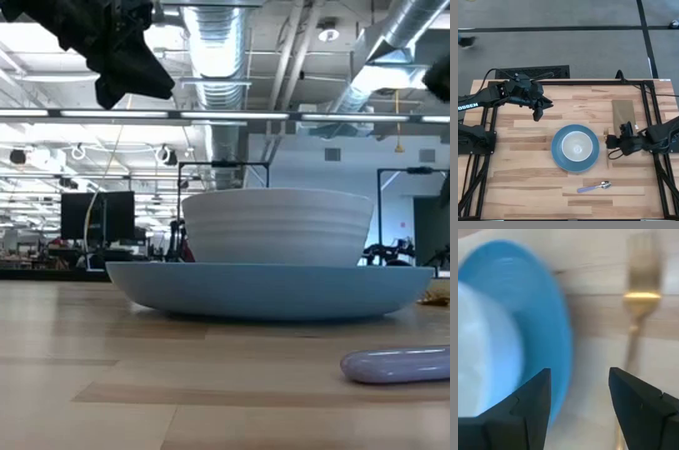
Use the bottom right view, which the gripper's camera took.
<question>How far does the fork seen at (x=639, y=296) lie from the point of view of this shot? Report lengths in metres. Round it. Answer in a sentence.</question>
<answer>The z-distance from the camera to the fork seen at (x=639, y=296) is 0.17 m.</answer>
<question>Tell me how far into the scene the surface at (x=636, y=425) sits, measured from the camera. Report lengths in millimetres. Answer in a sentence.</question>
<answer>Measured from the camera, the surface at (x=636, y=425) is 78 mm away.</answer>
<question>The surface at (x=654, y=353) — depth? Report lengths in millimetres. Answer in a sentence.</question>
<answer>The camera is separated from the surface at (x=654, y=353) by 160 mm.</answer>
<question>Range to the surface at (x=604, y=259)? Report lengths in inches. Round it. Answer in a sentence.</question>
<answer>The camera is separated from the surface at (x=604, y=259) by 7 in.</answer>
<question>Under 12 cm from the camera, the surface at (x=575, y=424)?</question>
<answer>no</answer>
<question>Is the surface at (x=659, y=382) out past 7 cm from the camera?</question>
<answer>yes</answer>
